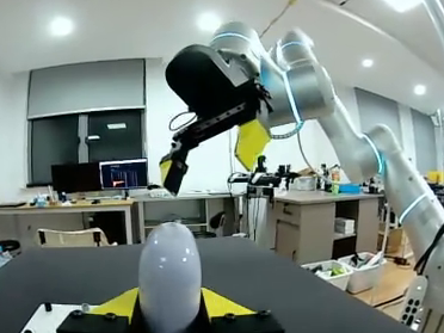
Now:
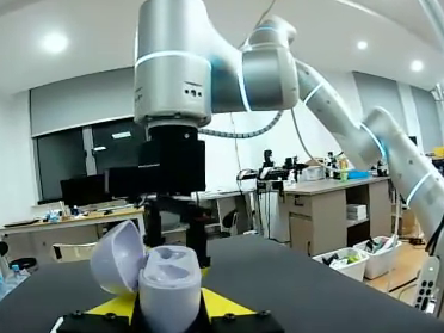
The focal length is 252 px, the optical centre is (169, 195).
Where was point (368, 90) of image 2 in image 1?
[367, 107]
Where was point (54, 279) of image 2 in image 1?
[38, 265]
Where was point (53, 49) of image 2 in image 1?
[59, 32]
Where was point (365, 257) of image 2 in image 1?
[350, 271]
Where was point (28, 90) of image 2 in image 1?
[29, 71]
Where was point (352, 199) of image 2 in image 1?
[341, 213]
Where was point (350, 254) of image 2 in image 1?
[334, 267]
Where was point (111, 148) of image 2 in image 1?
[104, 138]
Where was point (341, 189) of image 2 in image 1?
[332, 201]
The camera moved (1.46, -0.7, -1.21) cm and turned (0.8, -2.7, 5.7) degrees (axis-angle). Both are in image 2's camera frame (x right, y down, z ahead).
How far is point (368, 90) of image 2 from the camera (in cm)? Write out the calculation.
Same point in image 1: (367, 107)
Lens distortion: too large to triangulate
Depth ≈ 294.5 cm
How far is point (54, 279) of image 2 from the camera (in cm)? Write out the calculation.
Same point in image 1: (38, 265)
Lens distortion: too large to triangulate
Depth ≈ 55.1 cm
